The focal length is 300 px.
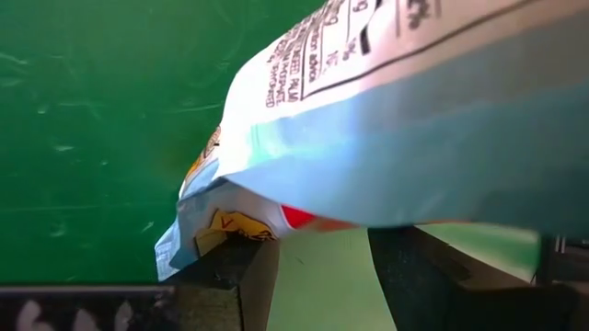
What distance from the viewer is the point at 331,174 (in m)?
0.06

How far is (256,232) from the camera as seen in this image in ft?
0.26

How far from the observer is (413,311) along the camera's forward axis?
7.3 cm

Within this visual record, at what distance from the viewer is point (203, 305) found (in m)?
0.04

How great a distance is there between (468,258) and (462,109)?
0.04 meters

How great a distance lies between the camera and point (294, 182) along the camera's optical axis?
0.217 ft

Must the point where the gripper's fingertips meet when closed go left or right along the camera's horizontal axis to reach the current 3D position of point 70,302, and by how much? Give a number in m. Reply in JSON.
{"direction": "left", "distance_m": 0.038}

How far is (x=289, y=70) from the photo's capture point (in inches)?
2.61

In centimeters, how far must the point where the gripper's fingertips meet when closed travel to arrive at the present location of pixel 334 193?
4.6

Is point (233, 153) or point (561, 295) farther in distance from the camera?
point (233, 153)

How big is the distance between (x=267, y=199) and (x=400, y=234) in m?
0.04

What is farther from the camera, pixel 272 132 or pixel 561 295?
pixel 272 132

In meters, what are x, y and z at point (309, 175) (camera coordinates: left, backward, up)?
(-0.003, -0.064, -0.001)

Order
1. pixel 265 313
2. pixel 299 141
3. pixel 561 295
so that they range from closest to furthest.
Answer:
pixel 561 295
pixel 299 141
pixel 265 313

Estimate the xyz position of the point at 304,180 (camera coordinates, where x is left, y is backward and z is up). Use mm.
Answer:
(-2, -65, -3)

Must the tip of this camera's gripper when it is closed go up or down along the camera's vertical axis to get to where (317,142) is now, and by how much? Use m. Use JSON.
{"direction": "up", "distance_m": 0.024}

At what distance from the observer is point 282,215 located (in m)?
0.08

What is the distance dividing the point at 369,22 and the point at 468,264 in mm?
55

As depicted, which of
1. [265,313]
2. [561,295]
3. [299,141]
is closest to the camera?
[561,295]

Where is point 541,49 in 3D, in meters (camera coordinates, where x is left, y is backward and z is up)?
(-0.033, -0.040, 0.016)

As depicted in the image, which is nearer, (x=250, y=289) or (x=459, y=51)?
(x=459, y=51)

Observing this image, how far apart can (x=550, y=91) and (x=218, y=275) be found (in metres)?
0.06

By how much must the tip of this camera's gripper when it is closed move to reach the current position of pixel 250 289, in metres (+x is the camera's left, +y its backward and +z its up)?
(0.021, 0.043, -0.008)

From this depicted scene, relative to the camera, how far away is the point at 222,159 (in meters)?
0.07

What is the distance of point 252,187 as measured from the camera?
0.07 meters

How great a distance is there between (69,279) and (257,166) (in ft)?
0.23
